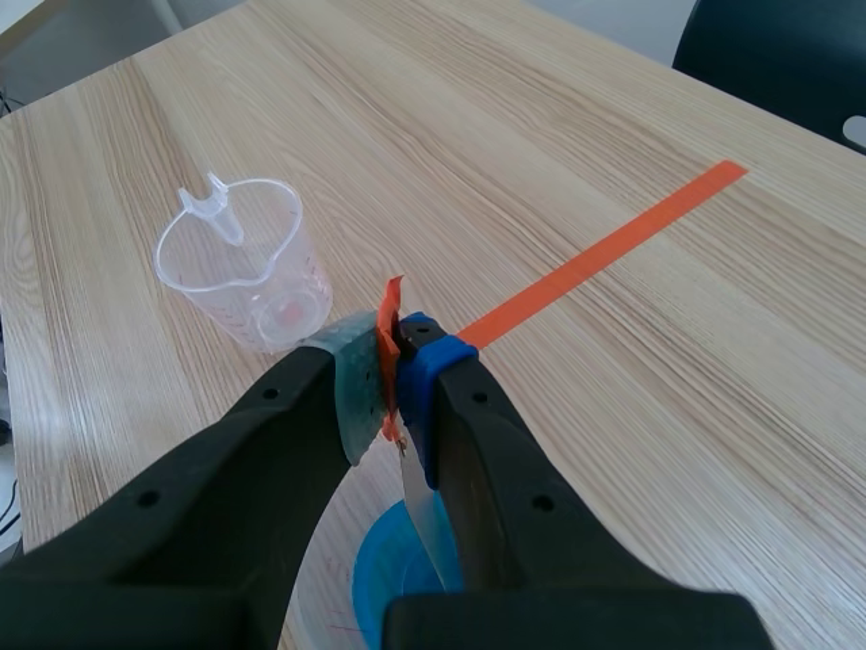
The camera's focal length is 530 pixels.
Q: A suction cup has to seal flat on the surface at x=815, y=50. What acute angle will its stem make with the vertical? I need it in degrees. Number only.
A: 65
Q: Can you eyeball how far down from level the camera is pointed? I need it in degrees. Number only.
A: 54
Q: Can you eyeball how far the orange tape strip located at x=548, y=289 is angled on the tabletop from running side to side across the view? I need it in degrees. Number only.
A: 31
